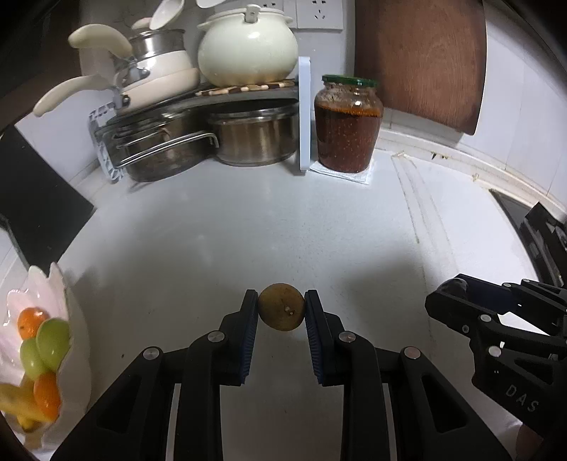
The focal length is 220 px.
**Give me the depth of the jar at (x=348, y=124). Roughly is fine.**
0.25 metres

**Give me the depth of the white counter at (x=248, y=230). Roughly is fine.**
0.23 metres

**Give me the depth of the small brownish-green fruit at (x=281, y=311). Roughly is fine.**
0.11 metres

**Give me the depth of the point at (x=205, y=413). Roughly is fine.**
0.04 metres

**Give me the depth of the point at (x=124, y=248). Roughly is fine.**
0.22 metres

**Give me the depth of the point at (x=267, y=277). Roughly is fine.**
0.19 metres

